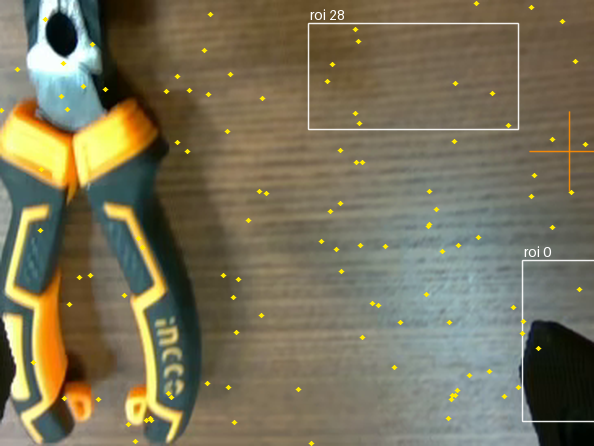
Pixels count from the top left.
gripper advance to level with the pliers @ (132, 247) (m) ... 0.039
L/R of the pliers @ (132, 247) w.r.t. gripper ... left
